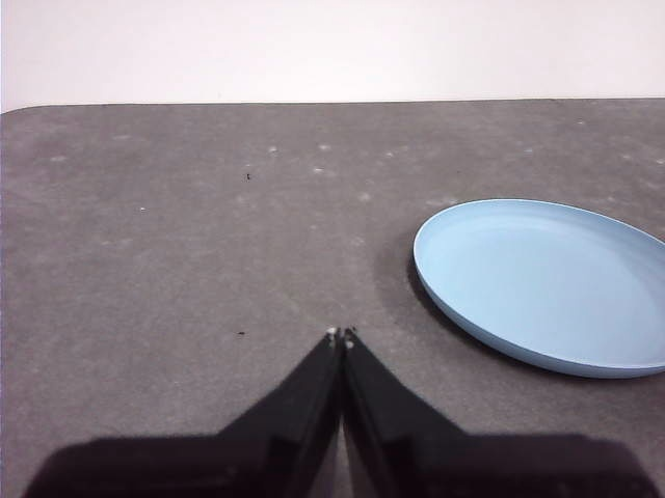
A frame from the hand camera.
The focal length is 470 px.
Q: Distance from camera: which is greater, the surface at (497, 283) or the surface at (292, 101)?
A: The surface at (292, 101).
Q: From this vantage point, how far off is the surface at (173, 232)?
A: 40.7cm.
Q: Depth of the surface at (165, 312) from the viewer?
A: 31.7cm.
Q: camera to the surface at (236, 317) distance pls
A: 31.6cm.
Q: How far is the surface at (165, 312) from the surface at (411, 171)?
A: 32.7cm.
Q: Compute the norm of the vector from the surface at (501, 388) to the surface at (292, 101).
A: 60.9cm.
Q: how far between the surface at (497, 283) and the surface at (236, 317)
A: 19.2cm.
Q: Looking at this photo, what's the depth of the surface at (501, 388)?
A: 27.4cm.
